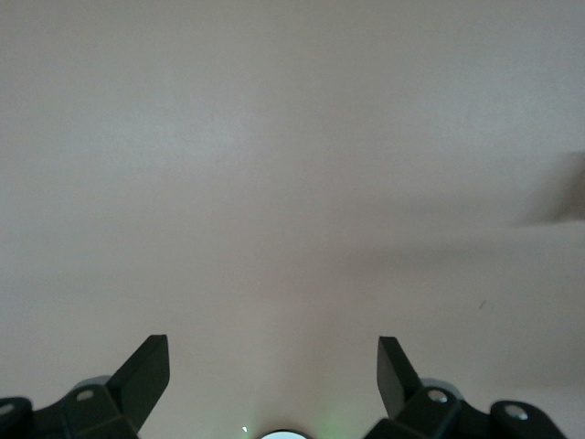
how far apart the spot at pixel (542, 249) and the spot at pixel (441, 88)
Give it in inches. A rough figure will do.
Approx. 13in
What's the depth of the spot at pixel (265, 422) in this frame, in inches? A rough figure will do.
Approx. 27in
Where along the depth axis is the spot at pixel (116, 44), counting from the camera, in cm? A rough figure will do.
Approx. 59cm
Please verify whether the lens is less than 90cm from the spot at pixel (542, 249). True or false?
True
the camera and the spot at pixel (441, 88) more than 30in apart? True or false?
False
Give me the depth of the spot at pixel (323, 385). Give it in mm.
Approx. 678mm
